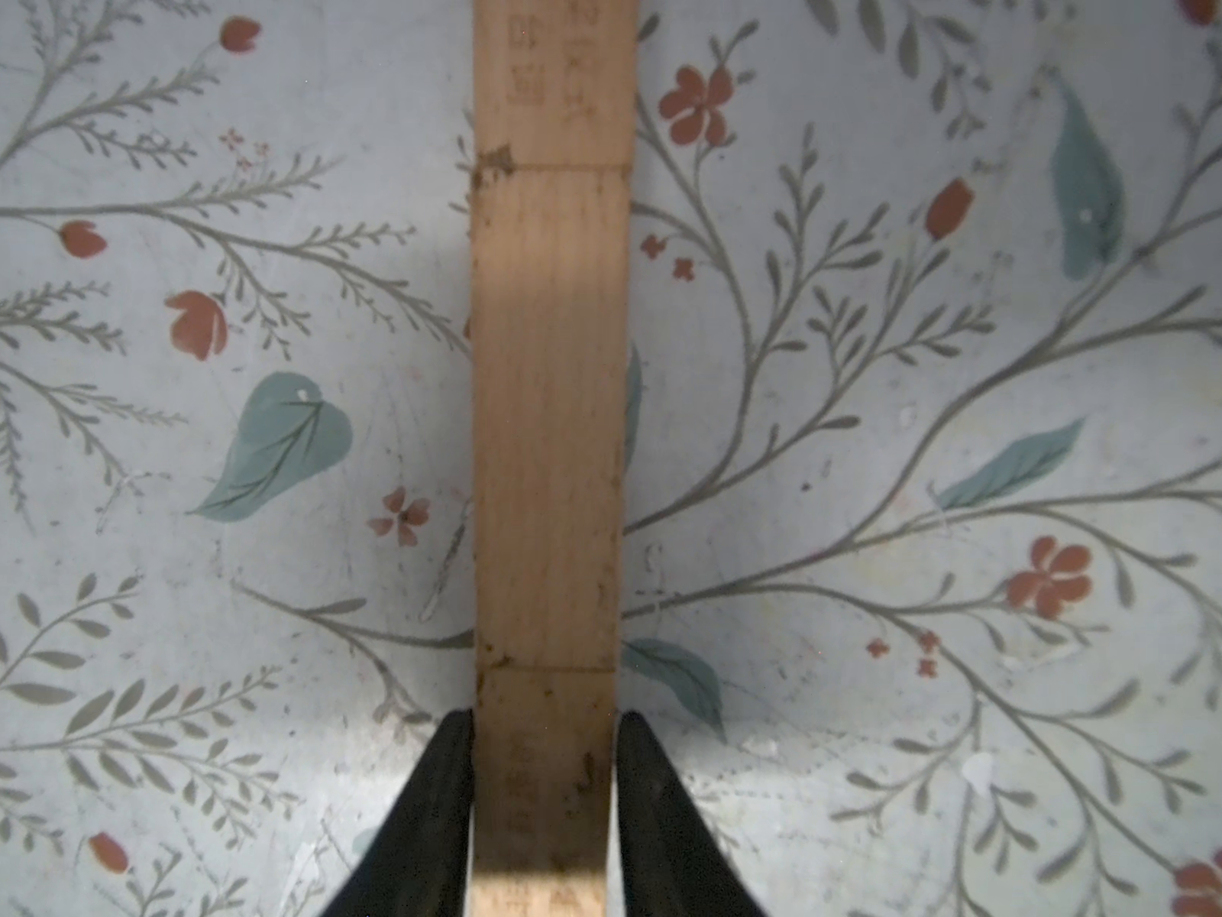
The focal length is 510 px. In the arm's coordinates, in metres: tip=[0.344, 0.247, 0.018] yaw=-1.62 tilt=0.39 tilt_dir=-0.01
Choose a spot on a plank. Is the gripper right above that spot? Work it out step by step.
Plank: at (549, 412)
Spot straight below the gripper: (552, 743)
Offset right in the image ≈ -0.002 m
Offset up in the image ≈ 0.057 m
Image right, in the arm's axes = (cos(yaw), sin(yaw)) = (cos(-1.62), sin(-1.62)) = (-0.049, -0.999)
Image up, in the arm's axes = (-sin(yaw), cos(yaw)) = (0.999, -0.049)
Move = offset right × image right + offset up × image up = -0.002 × (-0.049, -0.999) + 0.057 × (0.999, -0.049) = (0.057, -0.001) m
New position = tip + move = (0.344, 0.247) + (0.057, -0.001) = (0.401, 0.246) m
Distance to move = √(0.057² + (-0.001)²) = 0.057 m
Lined up (within 0.02 m)? 0.057 ≥ 0.02, so no
